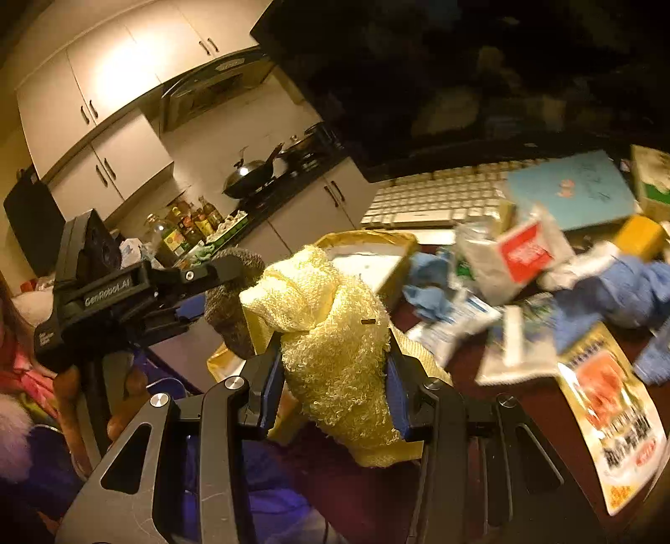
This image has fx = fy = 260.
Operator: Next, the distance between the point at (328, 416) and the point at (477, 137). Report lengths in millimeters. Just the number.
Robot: 407
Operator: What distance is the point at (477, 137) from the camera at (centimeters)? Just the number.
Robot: 30.6
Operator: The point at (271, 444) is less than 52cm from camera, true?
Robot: Yep.
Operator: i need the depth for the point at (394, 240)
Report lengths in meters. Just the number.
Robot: 0.357
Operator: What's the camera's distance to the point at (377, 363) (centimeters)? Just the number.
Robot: 10.5
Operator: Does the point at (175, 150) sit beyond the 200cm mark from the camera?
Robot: Nope.
